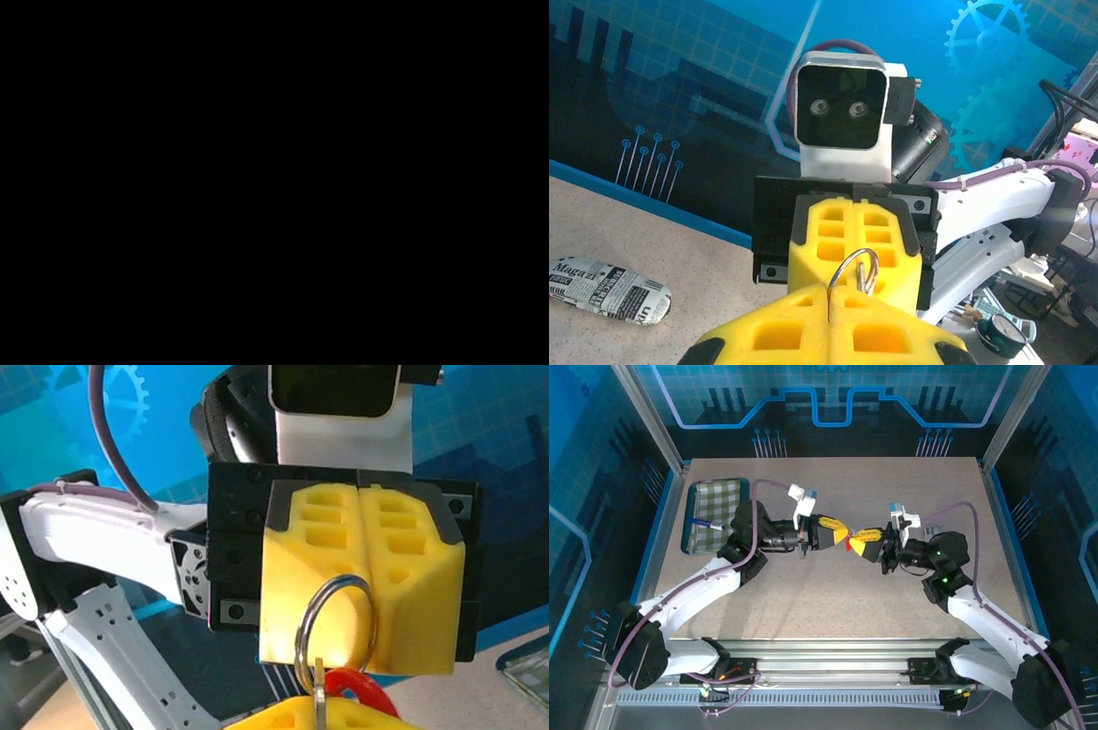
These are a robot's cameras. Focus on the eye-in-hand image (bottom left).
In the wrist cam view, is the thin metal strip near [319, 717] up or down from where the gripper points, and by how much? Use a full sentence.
Looking through the wrist camera, the vertical separation between the gripper's forward line and the thin metal strip near [319, 717] is 1.3 centimetres up.

